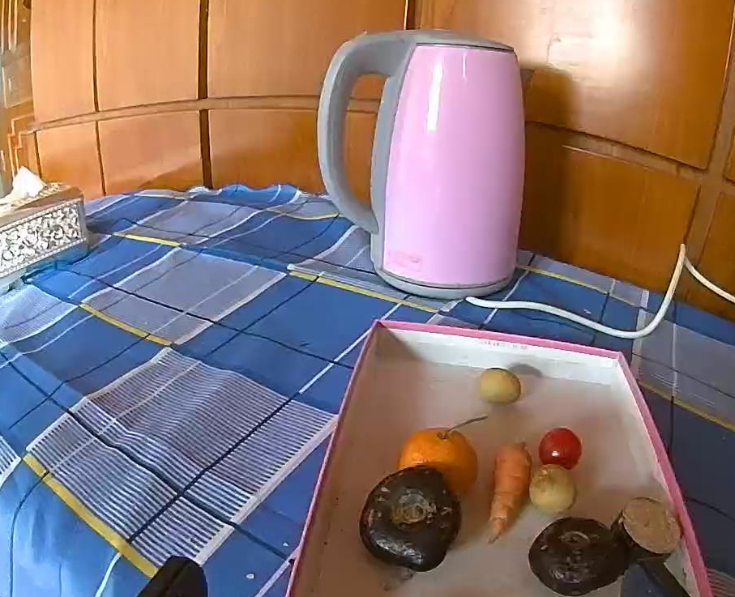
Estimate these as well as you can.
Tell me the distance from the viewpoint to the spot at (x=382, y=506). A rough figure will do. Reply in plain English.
Looks like 0.21m.
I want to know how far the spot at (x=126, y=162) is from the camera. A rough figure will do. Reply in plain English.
Depth: 0.94m.
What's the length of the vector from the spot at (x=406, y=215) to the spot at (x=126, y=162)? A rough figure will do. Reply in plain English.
Looks like 0.77m.
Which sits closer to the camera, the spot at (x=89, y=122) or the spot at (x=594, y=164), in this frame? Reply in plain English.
That would be the spot at (x=594, y=164).
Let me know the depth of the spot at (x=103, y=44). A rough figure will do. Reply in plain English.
Depth: 0.85m.
